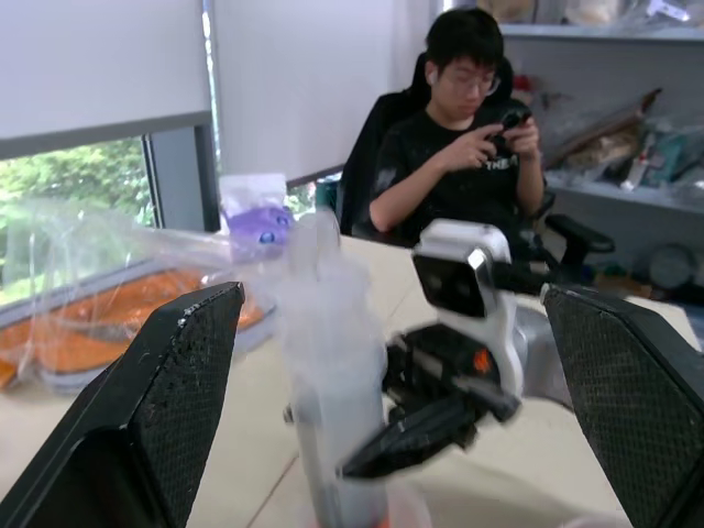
From where this photo was taken, how far away is the syringe at (x=331, y=364), in m? Answer in JSON.
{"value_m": 0.175}
What depth would a depth sensor at the camera report for the surface at (x=199, y=381), in m? Answer in JSON.
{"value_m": 0.077}
Work out how far the surface at (x=199, y=381) is from the syringe at (x=331, y=364). Use m. Answer in JSON.
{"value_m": 0.101}
